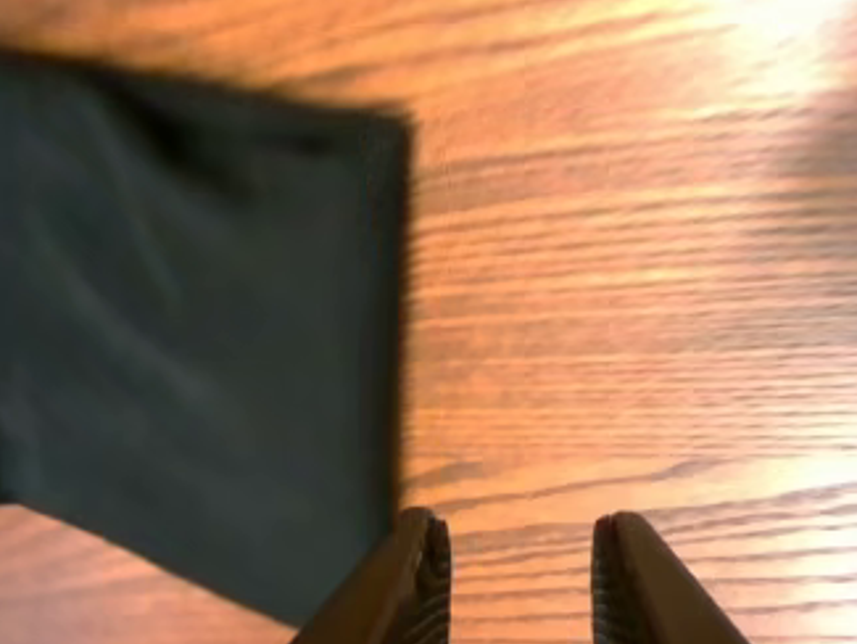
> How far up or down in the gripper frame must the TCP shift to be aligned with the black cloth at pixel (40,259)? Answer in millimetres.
The gripper should go 65 millimetres down.
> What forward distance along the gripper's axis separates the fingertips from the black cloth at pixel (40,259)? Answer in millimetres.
209 millimetres from the fingertips.
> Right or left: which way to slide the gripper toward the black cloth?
I'd say left.
